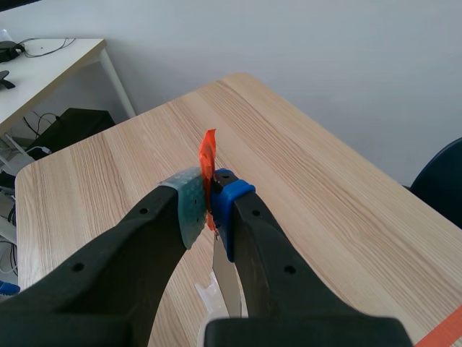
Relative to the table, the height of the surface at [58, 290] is thirty-five centimetres.
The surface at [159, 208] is thirty-three centimetres above the table.
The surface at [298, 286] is thirty-four centimetres above the table.
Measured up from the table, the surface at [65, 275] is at thirty-five centimetres.
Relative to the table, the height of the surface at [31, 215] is zero centimetres.
